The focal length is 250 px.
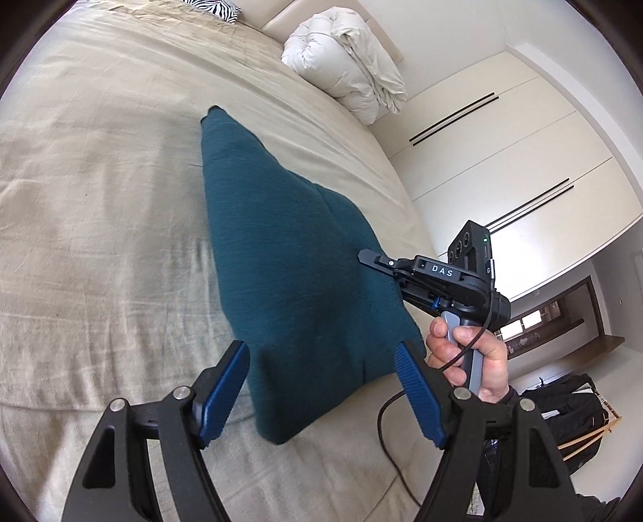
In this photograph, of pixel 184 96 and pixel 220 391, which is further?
pixel 184 96

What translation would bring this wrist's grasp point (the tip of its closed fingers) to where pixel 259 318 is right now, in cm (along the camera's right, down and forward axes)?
(-4.3, -0.6, 3.8)

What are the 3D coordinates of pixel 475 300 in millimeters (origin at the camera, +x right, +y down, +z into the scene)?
(159, 24, 219)

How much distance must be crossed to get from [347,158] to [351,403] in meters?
0.555

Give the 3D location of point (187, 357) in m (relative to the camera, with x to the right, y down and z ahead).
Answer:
(-0.089, 0.053, 0.142)

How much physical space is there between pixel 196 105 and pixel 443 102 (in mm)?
2098

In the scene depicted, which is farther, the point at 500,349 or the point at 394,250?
the point at 394,250

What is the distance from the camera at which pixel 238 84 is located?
1.149 ft

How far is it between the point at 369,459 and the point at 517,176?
71.22 inches

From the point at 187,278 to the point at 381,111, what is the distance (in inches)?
51.52

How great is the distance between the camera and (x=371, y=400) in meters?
0.280

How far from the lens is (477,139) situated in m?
1.332

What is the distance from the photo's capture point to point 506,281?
1.246m

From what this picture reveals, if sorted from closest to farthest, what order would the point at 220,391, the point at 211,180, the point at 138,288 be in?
1. the point at 220,391
2. the point at 138,288
3. the point at 211,180

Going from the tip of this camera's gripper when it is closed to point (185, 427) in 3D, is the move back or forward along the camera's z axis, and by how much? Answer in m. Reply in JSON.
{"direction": "back", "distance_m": 0.072}

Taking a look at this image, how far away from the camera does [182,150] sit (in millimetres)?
206

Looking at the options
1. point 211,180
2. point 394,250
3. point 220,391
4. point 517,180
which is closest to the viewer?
point 220,391

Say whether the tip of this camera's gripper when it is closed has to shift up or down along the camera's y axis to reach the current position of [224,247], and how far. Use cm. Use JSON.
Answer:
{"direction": "up", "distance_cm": 5.6}

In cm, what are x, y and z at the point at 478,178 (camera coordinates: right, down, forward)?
(107.2, -66.9, 134.3)

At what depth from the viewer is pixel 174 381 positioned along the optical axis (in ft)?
0.414

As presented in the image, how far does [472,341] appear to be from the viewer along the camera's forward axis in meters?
0.205

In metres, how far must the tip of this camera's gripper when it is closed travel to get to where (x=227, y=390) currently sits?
0.058

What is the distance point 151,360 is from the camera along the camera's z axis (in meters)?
0.121

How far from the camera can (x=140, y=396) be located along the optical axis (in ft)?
0.339

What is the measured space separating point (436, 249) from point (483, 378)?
1.477m

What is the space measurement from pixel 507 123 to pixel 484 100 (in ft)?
1.001

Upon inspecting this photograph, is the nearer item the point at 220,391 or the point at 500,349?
the point at 220,391
